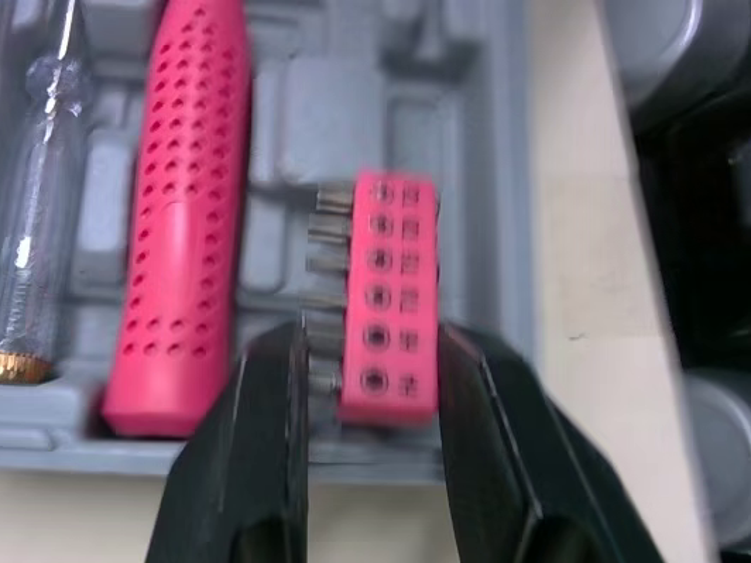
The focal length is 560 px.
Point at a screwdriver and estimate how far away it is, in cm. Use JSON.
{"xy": [28, 243], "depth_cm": 10.9}
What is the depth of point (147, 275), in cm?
10.2
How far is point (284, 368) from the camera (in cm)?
7.3
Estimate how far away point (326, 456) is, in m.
0.096
